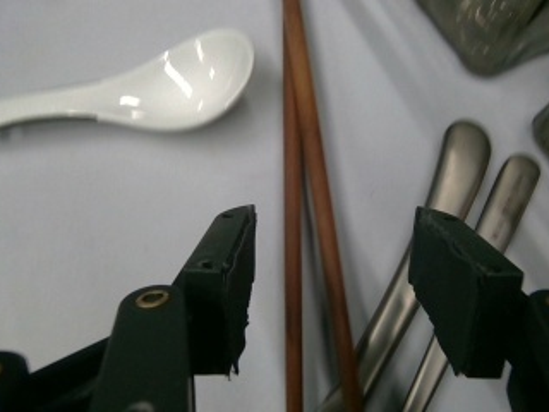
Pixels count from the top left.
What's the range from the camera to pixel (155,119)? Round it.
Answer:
15 cm
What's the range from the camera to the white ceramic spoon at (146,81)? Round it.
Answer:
16 cm
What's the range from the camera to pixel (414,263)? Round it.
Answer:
9 cm
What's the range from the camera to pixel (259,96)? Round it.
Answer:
16 cm
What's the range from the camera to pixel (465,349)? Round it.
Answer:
7 cm
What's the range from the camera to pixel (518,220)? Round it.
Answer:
13 cm
